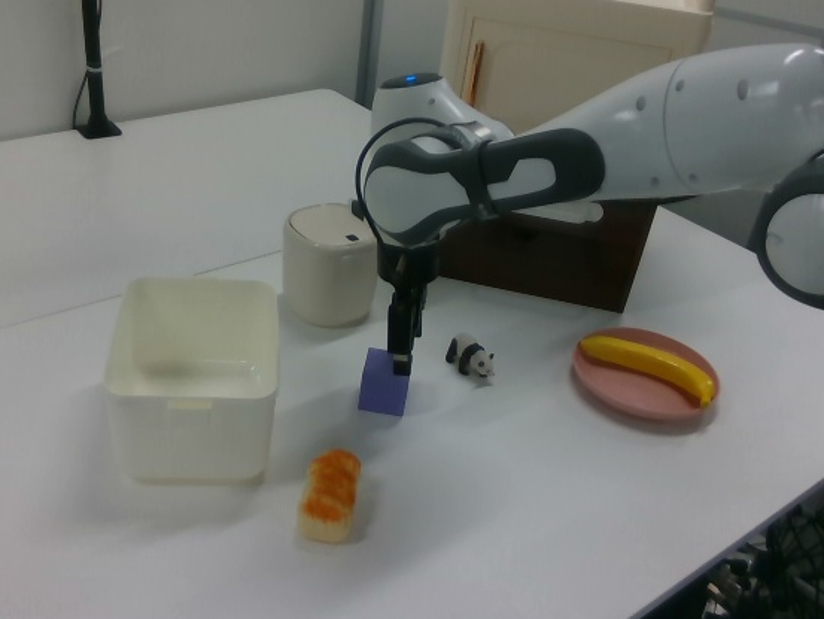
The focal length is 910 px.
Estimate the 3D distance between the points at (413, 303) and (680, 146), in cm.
41.8
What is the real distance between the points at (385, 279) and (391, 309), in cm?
4.2
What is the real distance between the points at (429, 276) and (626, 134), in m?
0.361
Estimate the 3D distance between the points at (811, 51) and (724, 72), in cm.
5.8
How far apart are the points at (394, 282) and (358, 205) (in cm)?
10.3
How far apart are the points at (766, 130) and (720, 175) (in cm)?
5.3
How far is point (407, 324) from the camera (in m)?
1.034
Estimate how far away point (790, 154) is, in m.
0.655
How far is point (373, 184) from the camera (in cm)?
87.3
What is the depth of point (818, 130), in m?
0.645
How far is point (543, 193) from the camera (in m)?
0.768
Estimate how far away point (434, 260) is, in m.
1.042
